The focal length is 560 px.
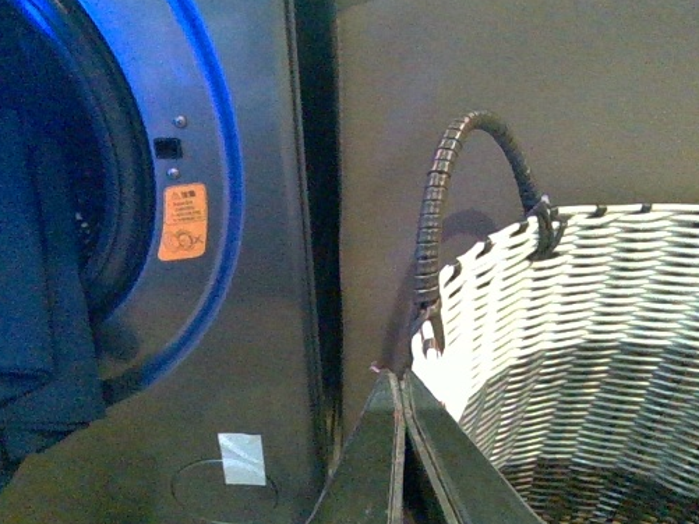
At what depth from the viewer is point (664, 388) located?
1.557ft

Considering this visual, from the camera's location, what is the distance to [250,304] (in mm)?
457

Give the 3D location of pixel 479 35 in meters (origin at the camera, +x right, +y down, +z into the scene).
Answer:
(0.084, -0.146, 0.358)

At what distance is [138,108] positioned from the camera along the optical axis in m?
0.38

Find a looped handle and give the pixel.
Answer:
(477,156)

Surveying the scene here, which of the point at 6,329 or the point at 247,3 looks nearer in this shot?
the point at 247,3

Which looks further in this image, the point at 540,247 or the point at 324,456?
the point at 324,456

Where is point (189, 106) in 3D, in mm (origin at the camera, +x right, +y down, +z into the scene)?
(-109, -106, 375)

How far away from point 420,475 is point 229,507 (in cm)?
59.3

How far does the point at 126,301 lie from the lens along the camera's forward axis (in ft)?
1.53

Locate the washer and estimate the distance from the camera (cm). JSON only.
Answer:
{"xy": [253, 128], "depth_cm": 38.1}

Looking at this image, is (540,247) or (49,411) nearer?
(540,247)

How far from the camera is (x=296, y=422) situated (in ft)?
1.72

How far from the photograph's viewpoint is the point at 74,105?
15.32 inches

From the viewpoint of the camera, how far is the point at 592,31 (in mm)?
353

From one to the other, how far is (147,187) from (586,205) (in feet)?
1.03

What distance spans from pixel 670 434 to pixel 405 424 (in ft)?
1.68

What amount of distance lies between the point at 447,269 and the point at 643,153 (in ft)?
0.64

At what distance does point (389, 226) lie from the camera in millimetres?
440
